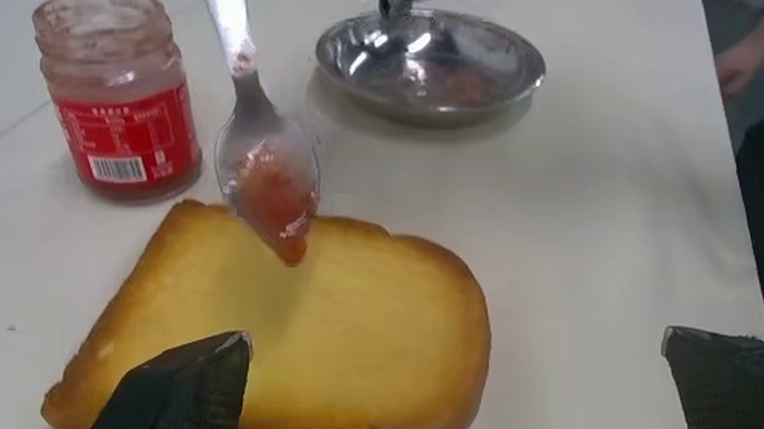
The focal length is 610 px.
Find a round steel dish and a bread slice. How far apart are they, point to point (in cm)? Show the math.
Round steel dish: at (431, 68), depth: about 39.3 cm
Bread slice: at (372, 331), depth: about 21.3 cm
Difference across the image: about 16.4 cm
Depth difference = 39.3 - 21.3 = 18.0 cm
Total distance = sqrt(difference across the image^2 + depth difference^2) = sqrt(16.4^2 + 18.0^2) = 24.4 cm
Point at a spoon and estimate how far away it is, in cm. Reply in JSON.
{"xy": [266, 169], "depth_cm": 16.4}
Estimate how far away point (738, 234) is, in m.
0.297
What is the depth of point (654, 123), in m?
0.372
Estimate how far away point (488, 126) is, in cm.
35.6
